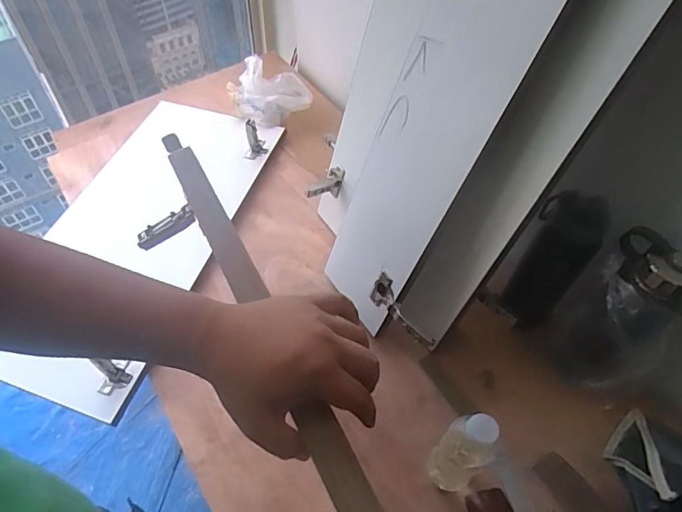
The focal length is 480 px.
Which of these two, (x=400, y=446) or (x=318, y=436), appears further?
(x=400, y=446)

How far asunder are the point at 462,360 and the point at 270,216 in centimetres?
43.4

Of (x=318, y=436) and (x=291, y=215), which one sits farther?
(x=291, y=215)

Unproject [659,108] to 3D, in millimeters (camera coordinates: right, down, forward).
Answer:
(320, -149, 516)

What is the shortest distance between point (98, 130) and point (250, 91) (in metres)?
0.385

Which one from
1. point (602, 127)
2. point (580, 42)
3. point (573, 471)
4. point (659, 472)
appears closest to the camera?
point (580, 42)

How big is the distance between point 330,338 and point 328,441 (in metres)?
0.075

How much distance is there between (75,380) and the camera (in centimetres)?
70.3

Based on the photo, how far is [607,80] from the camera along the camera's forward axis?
46.0 centimetres

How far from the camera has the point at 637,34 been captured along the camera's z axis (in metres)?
0.433

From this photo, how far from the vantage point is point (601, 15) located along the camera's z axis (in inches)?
17.46

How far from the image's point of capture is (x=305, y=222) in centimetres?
93.3

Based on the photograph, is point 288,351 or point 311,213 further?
point 311,213

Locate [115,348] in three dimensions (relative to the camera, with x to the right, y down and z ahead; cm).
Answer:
(-17.5, 7.2, 36.3)

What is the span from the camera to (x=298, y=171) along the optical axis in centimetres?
100.4

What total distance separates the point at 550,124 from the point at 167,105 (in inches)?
33.84

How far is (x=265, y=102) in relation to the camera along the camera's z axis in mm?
1030

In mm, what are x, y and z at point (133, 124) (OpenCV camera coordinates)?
(-468, -295, 1055)

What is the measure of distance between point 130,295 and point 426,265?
15.78 inches

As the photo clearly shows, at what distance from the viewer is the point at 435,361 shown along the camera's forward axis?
0.764 metres

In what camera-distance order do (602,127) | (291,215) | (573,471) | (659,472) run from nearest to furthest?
(602,127) < (659,472) < (573,471) < (291,215)

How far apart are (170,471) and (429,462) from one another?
842 millimetres

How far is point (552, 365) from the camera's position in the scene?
0.755 metres
